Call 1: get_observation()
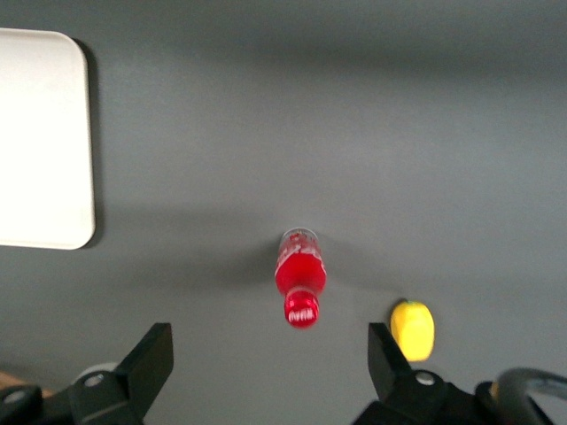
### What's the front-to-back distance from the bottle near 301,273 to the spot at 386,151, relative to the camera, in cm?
11.3

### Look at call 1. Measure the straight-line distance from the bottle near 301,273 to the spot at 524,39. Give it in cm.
37.6

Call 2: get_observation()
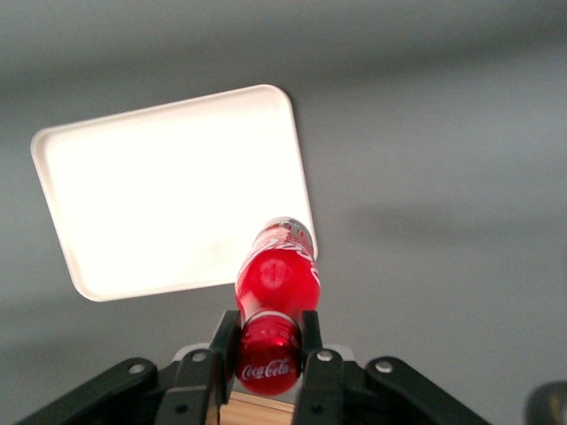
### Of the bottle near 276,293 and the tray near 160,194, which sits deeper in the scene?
tray

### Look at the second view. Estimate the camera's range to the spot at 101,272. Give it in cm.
52.2

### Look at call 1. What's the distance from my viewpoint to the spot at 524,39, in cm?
39.3

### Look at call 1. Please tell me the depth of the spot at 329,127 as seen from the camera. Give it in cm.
41.6

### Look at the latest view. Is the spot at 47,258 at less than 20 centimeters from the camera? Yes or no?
No

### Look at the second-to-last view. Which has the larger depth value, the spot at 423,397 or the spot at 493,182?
spot at 493,182

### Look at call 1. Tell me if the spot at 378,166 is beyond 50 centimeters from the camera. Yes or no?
No

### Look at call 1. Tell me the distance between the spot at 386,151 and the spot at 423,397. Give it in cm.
36.6

